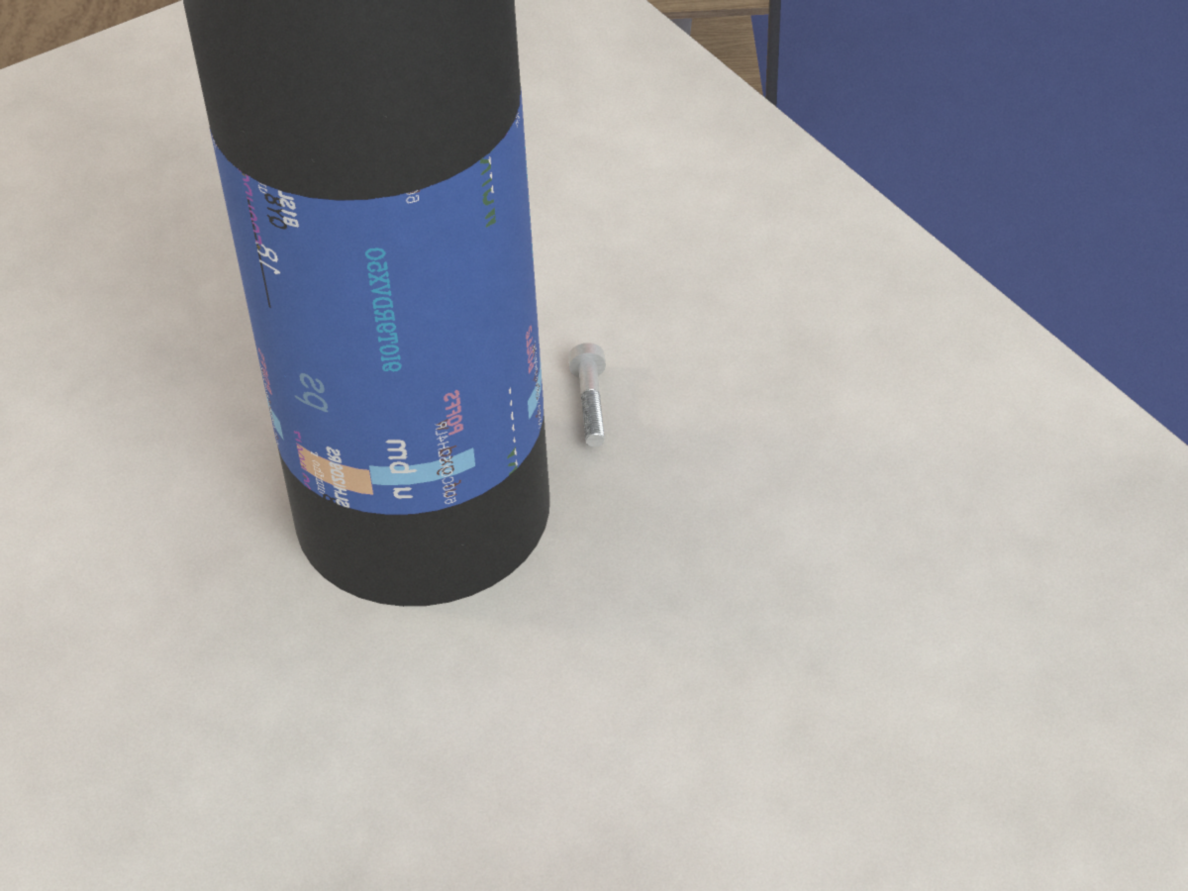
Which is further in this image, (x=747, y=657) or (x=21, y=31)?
(x=21, y=31)

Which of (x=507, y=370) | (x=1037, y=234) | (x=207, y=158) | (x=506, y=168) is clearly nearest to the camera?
(x=506, y=168)

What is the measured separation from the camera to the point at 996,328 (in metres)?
0.650

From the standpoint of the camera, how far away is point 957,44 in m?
2.133

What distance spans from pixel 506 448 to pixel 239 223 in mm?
100

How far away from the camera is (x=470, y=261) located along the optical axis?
49.6 cm

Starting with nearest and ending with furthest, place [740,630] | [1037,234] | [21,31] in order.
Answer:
[740,630], [21,31], [1037,234]

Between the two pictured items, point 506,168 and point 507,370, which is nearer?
point 506,168

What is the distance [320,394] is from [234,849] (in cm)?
12.0

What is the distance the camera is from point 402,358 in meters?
0.508

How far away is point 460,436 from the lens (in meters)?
0.534

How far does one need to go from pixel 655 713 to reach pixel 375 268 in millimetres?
149

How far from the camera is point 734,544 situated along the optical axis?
591 millimetres

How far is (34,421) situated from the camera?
635 millimetres

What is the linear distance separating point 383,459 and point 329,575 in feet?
0.208

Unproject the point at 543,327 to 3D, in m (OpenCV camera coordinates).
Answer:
(-0.016, -0.038, 0.657)

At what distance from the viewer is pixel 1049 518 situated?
59.5 centimetres

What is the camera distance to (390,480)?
21.27 inches

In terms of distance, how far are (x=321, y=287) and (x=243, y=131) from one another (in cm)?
4.5

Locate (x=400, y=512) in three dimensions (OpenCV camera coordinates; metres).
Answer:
(-0.052, 0.018, 0.550)

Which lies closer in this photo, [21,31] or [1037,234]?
[21,31]

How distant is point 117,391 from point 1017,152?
1.504m

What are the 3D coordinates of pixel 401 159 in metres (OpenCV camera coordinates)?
(-0.044, -0.065, 0.464)
